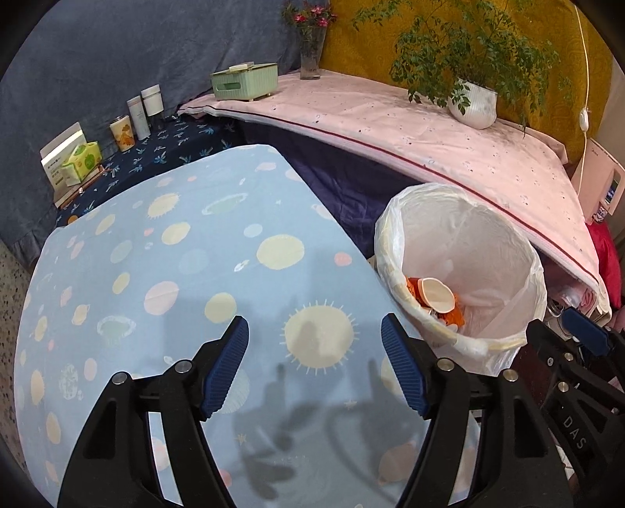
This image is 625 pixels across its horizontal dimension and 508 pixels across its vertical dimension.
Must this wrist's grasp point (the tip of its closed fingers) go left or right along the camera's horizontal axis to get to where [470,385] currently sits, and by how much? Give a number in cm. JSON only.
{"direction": "right", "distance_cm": 5.2}

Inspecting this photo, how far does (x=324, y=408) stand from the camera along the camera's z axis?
0.537 feet

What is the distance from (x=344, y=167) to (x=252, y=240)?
1.512ft

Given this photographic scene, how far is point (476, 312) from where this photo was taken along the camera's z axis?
1.156 feet

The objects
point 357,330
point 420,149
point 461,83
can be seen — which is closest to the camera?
point 357,330

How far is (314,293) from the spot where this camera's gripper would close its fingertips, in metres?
0.10

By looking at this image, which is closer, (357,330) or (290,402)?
(290,402)

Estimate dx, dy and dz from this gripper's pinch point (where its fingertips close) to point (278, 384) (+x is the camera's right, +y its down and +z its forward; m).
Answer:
(-0.029, 0.074, 0.047)

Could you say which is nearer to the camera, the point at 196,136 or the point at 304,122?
the point at 304,122

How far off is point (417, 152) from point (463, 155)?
0.11m

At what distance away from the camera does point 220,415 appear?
0.16 meters

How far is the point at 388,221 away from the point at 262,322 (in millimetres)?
178

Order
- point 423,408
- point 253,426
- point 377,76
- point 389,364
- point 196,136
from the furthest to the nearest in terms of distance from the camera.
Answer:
1. point 377,76
2. point 196,136
3. point 389,364
4. point 253,426
5. point 423,408

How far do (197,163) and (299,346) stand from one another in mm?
419

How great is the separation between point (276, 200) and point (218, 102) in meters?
0.58

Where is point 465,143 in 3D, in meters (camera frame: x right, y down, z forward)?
(0.349, -0.254, 0.429)

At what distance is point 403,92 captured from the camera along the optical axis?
2.465ft

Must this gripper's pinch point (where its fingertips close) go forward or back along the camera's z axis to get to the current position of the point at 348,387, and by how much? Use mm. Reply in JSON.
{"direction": "forward", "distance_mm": 44}

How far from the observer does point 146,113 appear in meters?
0.68

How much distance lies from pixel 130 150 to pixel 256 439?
3.165 feet

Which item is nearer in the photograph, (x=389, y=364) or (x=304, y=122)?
(x=389, y=364)

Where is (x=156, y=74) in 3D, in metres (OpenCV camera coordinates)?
(-0.629, -0.719, 0.604)

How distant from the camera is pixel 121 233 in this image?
304 mm

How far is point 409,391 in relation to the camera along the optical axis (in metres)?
0.07

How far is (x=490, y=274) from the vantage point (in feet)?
1.07

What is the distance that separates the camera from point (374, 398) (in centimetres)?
16.7

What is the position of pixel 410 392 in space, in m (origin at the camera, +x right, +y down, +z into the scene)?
(0.036, 0.051, 0.073)
